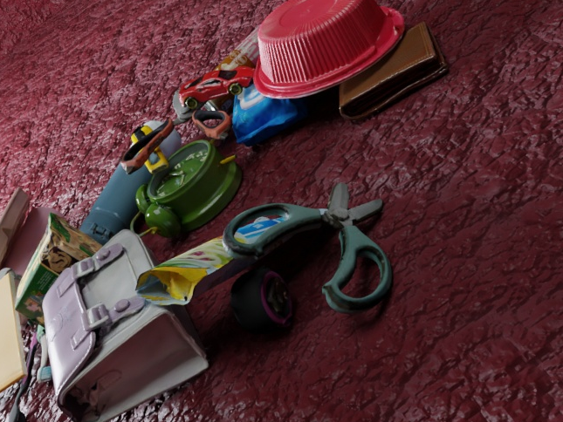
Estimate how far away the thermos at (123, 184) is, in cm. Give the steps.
Edge pixels: (163, 122), (90, 236)
Real span parallel to the image plane ≈ 18.7 cm
Span in pixels = sqrt((163 - 90)^2 + (236 - 122)^2) = 135 px
Focal length ≈ 800 px
Depth = focal length * real span / span in pixels = 800 * 18.7 / 135 = 110.8 cm
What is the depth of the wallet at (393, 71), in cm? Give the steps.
Edge pixels: (339, 110), (441, 53)
Real span parallel to the image plane ≈ 13.2 cm
Span in pixels = sqrt((441 - 339)^2 + (110 - 53)^2) = 117 px
Depth = focal length * real span / span in pixels = 800 * 13.2 / 117 = 90.3 cm
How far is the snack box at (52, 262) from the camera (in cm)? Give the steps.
Edge pixels: (76, 228), (19, 312)
Real span parallel to the image plane ≈ 12.3 cm
Span in pixels = sqrt((76 - 19)^2 + (312 - 228)^2) = 102 px
Depth = focal length * real span / span in pixels = 800 * 12.3 / 102 = 96.5 cm
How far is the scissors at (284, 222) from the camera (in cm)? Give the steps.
Edge pixels: (226, 247), (381, 248)
Real span parallel to the image plane ≈ 13.6 cm
Span in pixels = sqrt((381 - 226)^2 + (248 - 247)^2) = 155 px
Depth = focal length * real span / span in pixels = 800 * 13.6 / 155 = 70.2 cm
